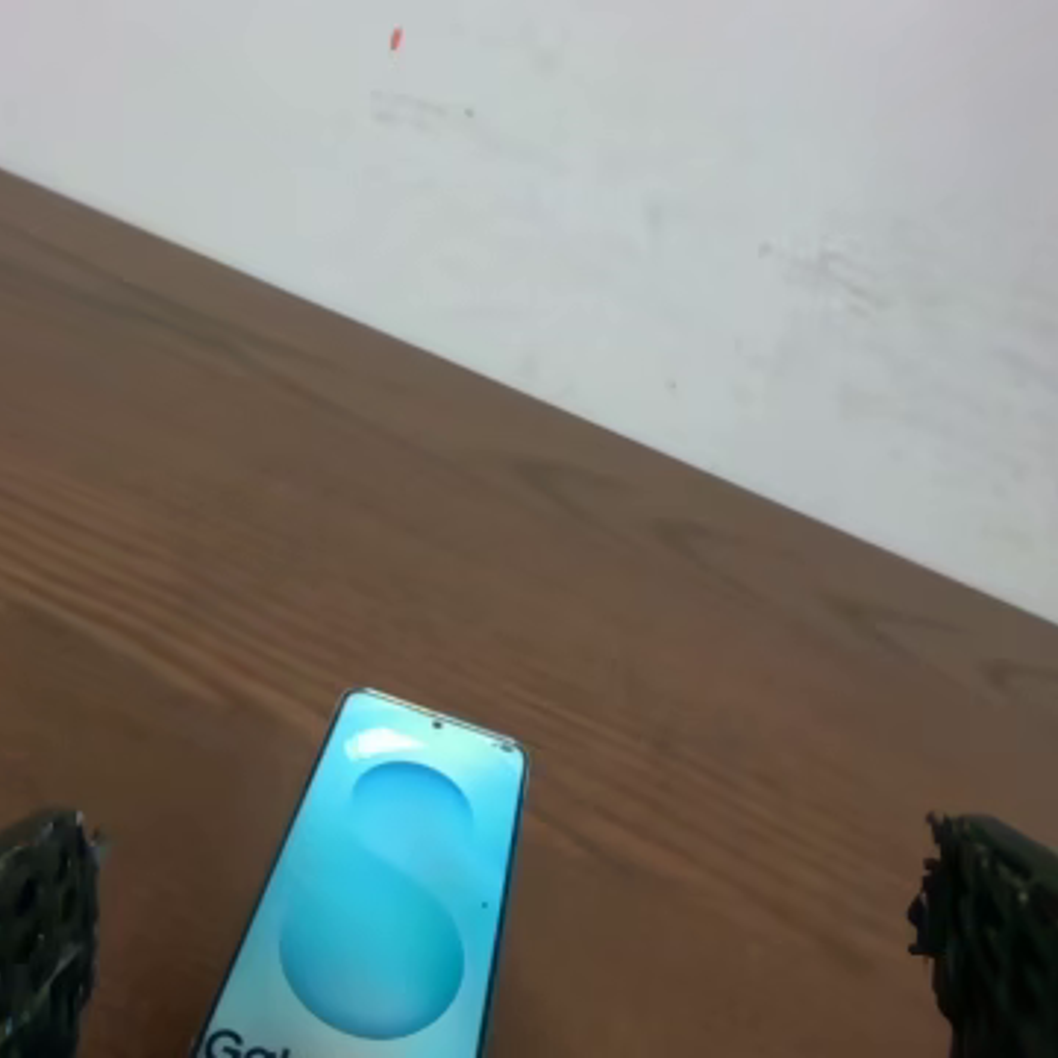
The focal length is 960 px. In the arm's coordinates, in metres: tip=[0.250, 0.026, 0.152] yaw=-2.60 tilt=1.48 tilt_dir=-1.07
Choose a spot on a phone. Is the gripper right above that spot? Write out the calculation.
Phone: at (360, 980)
Where the gripper would land: below the image
Gap right in the image ≈ 0.019 m
Gap up in the image ≈ 0.086 m
Image right, in the arm's axes = (cos(yaw), sin(yaw)) = (cos(-2.60), sin(-2.60)) = (-0.857, -0.516)
Image up, in the arm's axes = (-sin(yaw), cos(yaw)) = (0.516, -0.857)
Move = gap right × image right + gap up × image up = 0.019 × (-0.857, -0.516) + 0.086 × (0.516, -0.857) = (0.028, -0.084) m
Target = tip + move = (0.250, 0.026) + (0.028, -0.084) = (0.278, -0.058) m
Distance to move = √(0.028² + (-0.084)²) = 0.089 m
Lined up (within 0.02 m)? 0.089 ≥ 0.02, so no
